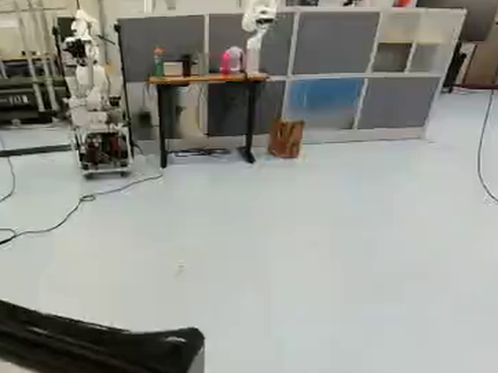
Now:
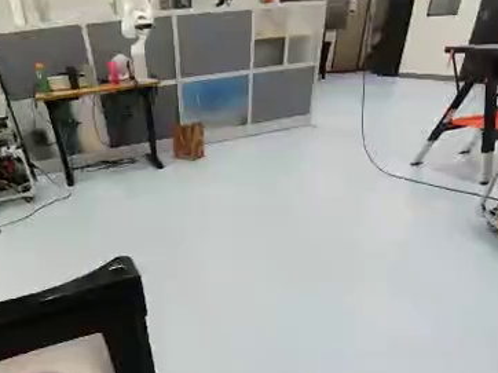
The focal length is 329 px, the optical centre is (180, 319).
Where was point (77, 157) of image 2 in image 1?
[174, 142]
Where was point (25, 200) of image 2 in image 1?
[121, 174]
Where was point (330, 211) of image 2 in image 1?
[421, 229]
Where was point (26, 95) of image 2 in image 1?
[141, 78]
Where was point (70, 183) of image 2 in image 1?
[163, 165]
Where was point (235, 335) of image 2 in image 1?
[290, 327]
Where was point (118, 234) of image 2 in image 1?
[198, 222]
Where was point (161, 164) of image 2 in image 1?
[253, 159]
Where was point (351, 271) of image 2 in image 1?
[428, 293]
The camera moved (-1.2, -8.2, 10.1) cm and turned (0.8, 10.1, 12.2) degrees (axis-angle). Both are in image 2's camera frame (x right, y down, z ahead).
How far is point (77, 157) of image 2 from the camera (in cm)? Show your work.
In image 1: (174, 142)
Lens distortion: small
Corrected for the turn = (174, 142) rotated by (-0.8, -10.1, -12.2) degrees = (78, 154)
Disparity in y = 154 - 157 = -3 px, too small to triangulate
Depth ≈ 350.8 cm
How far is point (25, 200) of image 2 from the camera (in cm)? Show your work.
In image 1: (121, 174)
Lens distortion: small
Corrected for the turn = (121, 174) rotated by (-0.8, -10.1, -12.2) degrees = (28, 194)
Disparity in y = 194 - 200 = -6 px, too small to triangulate
Depth ≈ 298.7 cm
